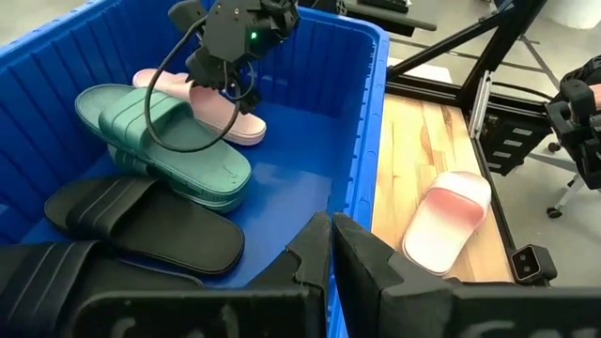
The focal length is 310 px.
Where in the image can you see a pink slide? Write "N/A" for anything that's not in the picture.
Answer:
(218, 111)
